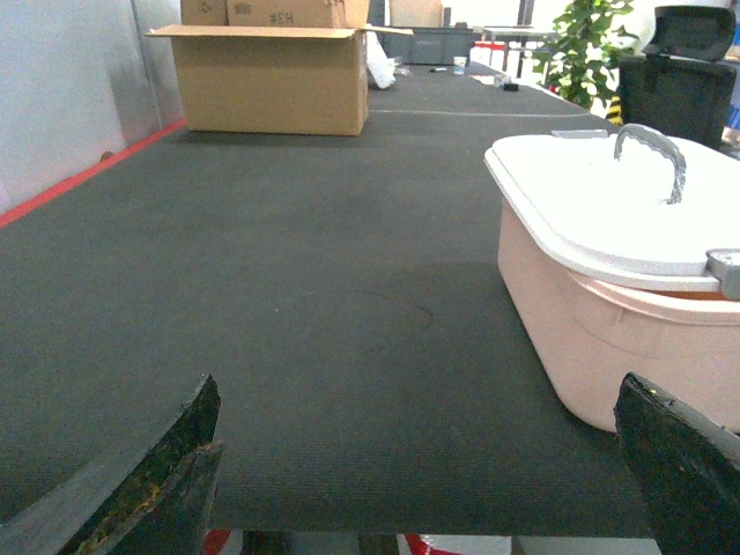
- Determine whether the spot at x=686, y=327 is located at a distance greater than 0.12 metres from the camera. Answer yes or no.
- yes
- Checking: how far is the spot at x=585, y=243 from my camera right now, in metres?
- 0.294 metres, roughly.
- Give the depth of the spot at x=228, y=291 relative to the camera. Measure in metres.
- Close to 0.541 metres.
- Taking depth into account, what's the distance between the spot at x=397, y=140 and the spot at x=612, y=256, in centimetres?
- Around 95.7 centimetres, point to point.
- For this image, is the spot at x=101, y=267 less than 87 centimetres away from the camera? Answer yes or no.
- yes
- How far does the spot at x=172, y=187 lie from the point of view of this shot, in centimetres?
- It's roughly 84.9 centimetres from the lens.
